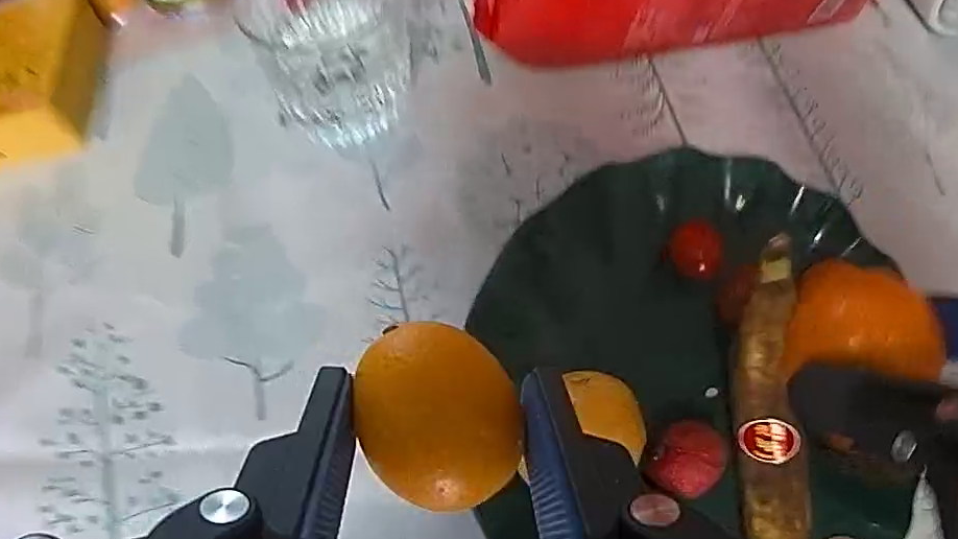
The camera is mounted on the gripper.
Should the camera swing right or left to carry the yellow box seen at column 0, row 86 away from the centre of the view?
right
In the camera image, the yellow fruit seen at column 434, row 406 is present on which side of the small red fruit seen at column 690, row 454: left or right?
left
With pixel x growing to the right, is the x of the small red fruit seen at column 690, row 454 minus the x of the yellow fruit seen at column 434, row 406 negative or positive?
positive
